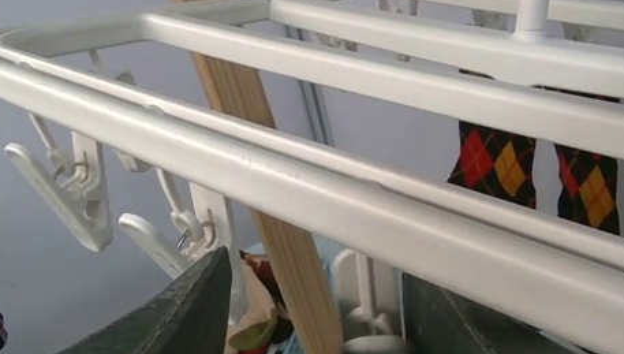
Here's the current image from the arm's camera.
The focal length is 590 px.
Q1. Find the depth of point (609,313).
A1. 3.5 in

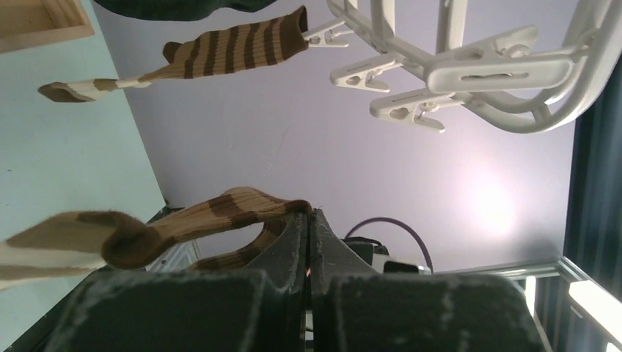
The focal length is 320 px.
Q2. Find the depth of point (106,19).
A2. 25.2 in

